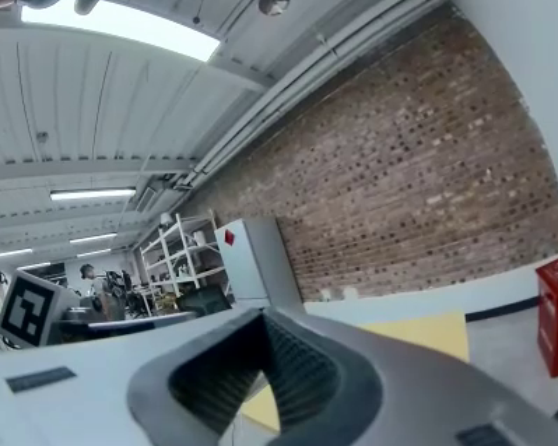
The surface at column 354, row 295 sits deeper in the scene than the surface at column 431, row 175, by 0.6 m.
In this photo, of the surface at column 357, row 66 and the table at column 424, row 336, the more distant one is the surface at column 357, row 66.
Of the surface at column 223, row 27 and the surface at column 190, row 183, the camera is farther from the surface at column 190, row 183.
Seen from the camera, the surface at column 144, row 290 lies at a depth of 4.6 m.
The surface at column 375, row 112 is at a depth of 1.6 m.
